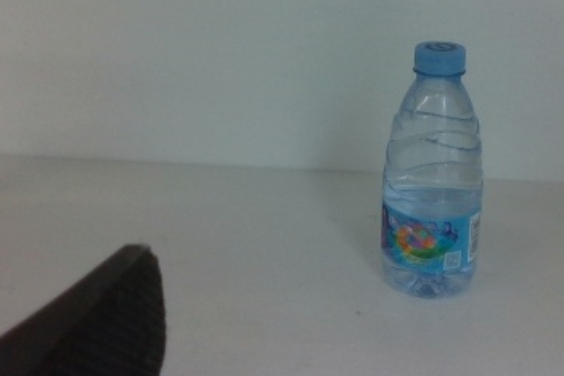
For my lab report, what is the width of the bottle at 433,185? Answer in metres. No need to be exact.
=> 0.06 m
